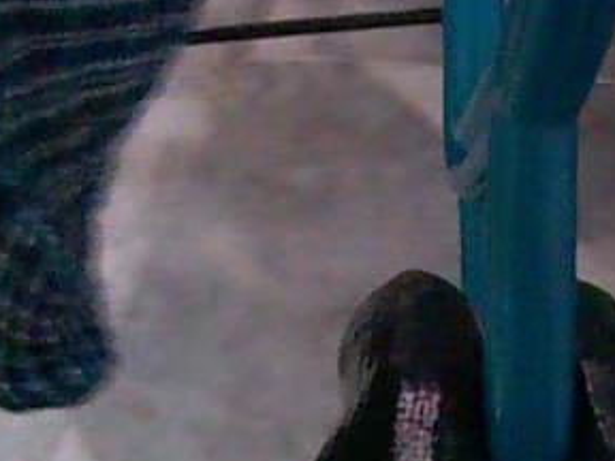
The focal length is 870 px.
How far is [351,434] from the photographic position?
6.5 cm

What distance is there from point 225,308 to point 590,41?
739mm

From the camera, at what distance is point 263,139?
0.871 m

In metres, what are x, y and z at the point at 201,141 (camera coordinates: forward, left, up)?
(0.874, 0.101, 0.086)

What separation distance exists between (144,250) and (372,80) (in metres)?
0.288

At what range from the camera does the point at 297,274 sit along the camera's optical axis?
79.6 centimetres

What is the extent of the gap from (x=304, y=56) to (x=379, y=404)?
87.5 centimetres

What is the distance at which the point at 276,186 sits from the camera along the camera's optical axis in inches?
33.25

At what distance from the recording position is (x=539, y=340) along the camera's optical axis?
62 millimetres

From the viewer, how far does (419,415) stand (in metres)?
0.064

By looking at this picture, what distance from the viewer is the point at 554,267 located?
6.1 centimetres

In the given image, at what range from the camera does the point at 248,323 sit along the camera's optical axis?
0.775 metres

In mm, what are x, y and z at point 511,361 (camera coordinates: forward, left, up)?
(63, -15, -10)

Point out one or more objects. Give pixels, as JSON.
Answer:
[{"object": "blue hanger", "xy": [528, 167]}]
